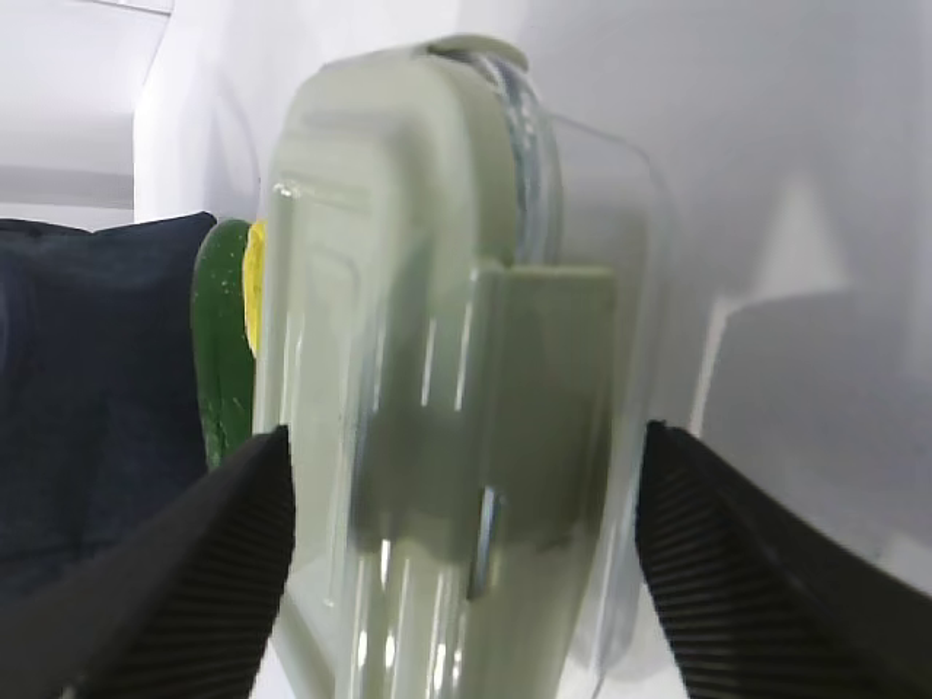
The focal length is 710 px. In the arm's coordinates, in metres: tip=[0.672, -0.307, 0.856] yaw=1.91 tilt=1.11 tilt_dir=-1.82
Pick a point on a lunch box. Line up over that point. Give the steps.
Lunch box: pixel (436, 407)
Going straight down, the gripper lands at: (462, 473)
Gap right in the image ≈ 0.009 m (measured in the arm's xy plane; from this camera angle, the point appears left of the landing spot)
Gap up in the image ≈ 0.012 m
Image right, in the arm's axes = (cos(yaw), sin(yaw)) = (cos(1.91), sin(1.91)) = (-0.333, 0.943)
Image up, in the arm's axes = (-sin(yaw), cos(yaw)) = (-0.943, -0.333)
Move = gap right · image right + gap up · image up = 0.009 · (-0.333, 0.943) + 0.012 · (-0.943, -0.333) = (-0.014, 0.004) m
Target = tip + move = (0.672, -0.307) + (-0.014, 0.004) = (0.658, -0.303) m
Distance to move = √((-0.014)² + 0.004²) = 0.015 m
Lined up to begin with (within 0.02 m)? 0.015 < 0.02, so yes
